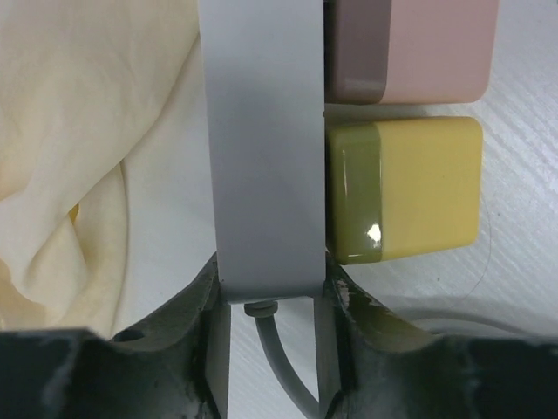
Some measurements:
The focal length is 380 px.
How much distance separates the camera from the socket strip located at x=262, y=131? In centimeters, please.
approx. 9.4 centimeters

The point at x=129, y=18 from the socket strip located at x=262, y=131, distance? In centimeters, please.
approx. 7.1 centimeters

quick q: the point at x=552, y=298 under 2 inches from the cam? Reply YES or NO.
NO

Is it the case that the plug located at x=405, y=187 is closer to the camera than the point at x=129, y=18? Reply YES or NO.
YES

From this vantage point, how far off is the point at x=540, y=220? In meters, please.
approx. 0.130 meters

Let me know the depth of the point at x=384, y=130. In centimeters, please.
approx. 10.1 centimeters

